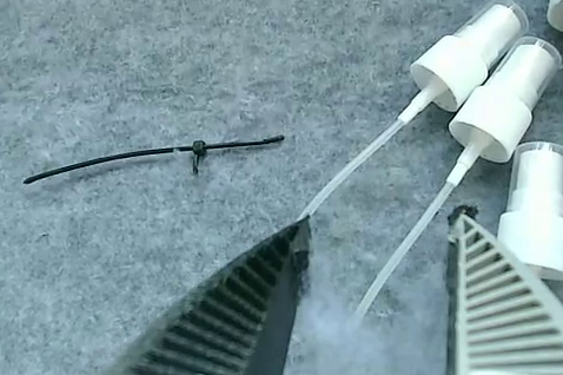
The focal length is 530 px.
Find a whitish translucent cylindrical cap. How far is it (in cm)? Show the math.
Position in the image: (530, 64)
Endpoints: (506, 56), (548, 83)
Apparent span = sqrt((548 - 506)**2 + (83 - 56)**2) = 50 px
Actual span ~ 1.7 cm
Depth = focal length * actual span / apparent span = 530 * 1.7 / 50 = 18.0 cm
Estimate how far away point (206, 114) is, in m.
0.219
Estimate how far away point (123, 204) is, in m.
0.214
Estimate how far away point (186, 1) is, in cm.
23.9
